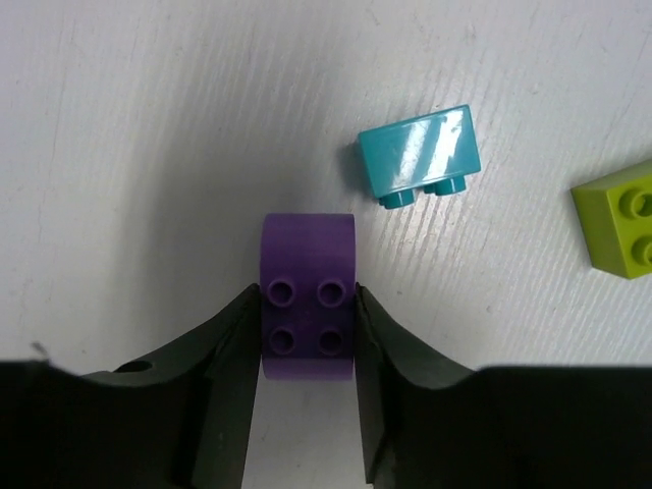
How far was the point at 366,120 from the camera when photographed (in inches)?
5.51

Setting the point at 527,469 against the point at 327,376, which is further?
the point at 327,376

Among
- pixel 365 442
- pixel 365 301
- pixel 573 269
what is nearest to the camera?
pixel 365 442

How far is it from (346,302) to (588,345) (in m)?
0.098

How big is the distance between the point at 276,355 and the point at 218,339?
0.044 m

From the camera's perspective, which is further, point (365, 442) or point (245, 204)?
point (245, 204)

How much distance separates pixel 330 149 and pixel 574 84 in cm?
8.7

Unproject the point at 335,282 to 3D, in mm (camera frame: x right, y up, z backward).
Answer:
(3, -10, -127)

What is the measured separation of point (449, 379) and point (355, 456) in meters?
0.113

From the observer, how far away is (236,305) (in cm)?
12.1

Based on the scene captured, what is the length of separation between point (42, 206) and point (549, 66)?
189 millimetres

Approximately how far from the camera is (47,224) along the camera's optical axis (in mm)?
149

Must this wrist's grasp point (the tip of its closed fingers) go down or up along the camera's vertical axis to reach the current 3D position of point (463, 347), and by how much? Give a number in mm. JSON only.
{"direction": "down", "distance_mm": 21}

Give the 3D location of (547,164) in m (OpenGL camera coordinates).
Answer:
(0.079, 0.031, -0.141)

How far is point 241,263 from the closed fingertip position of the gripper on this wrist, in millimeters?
28

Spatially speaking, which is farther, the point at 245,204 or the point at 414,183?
the point at 245,204

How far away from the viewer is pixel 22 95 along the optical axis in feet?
0.463

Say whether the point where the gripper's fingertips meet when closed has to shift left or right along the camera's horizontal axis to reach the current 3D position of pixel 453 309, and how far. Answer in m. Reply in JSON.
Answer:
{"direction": "right", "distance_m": 0.055}

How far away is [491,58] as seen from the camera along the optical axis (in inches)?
5.33

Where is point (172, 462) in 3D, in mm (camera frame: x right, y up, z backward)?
(-25, -35, -65)

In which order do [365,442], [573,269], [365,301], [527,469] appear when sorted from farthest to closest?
[573,269]
[365,301]
[365,442]
[527,469]

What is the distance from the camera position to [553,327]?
15.1 centimetres

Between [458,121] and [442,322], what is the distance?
0.076 meters

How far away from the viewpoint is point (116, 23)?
0.136m

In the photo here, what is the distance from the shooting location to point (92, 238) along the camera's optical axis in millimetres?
150

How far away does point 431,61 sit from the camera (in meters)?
0.136

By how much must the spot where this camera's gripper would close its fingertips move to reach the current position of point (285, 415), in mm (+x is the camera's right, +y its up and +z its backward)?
(-10, -50, -10)
